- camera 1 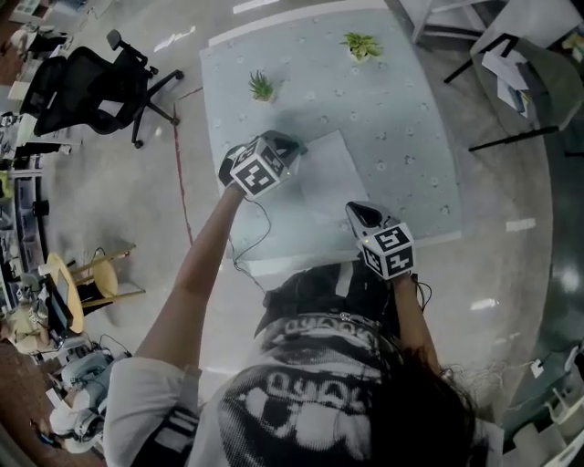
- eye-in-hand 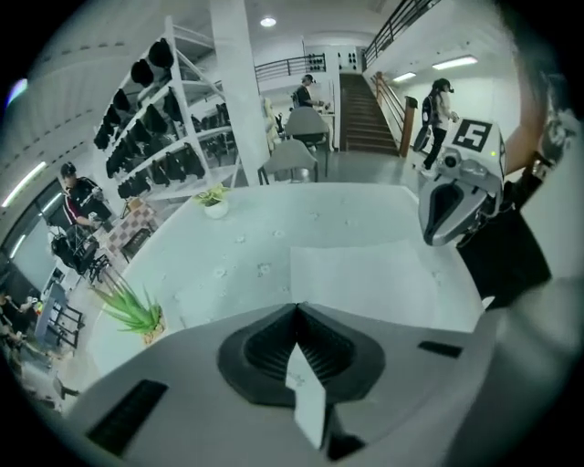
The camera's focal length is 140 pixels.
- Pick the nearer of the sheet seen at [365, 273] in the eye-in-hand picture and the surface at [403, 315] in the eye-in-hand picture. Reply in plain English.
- It's the surface at [403, 315] in the eye-in-hand picture.
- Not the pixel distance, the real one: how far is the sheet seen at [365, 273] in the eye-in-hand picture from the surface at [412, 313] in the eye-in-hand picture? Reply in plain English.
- Roughly 3.5 in in a straight line.
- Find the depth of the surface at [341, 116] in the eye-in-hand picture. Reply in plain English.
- Somewhere near 81.7 in.
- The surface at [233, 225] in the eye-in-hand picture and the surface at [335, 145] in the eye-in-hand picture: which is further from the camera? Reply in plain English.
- The surface at [335, 145] in the eye-in-hand picture is further.
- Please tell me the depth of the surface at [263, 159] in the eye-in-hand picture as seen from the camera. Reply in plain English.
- Around 50.7 in.
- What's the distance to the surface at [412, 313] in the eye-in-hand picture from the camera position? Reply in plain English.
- It's 5.3 in away.
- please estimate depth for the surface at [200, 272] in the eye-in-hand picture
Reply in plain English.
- It's 8.7 in away.
